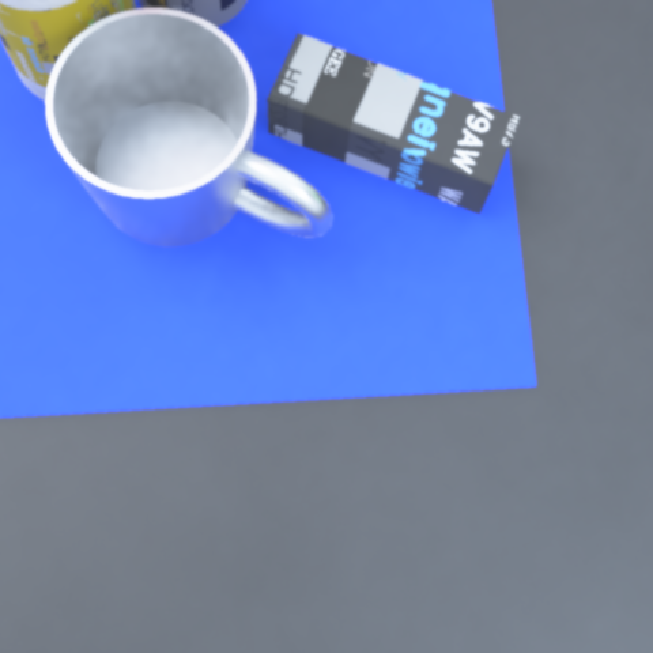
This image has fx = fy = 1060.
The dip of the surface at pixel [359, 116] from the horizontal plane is 0 degrees.
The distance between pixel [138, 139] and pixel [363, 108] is 4 inches.
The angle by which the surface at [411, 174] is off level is 90 degrees.
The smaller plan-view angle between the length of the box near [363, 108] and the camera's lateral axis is 22 degrees.
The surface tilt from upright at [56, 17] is 0 degrees.
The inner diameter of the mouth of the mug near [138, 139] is 3 inches.
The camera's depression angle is 75 degrees.
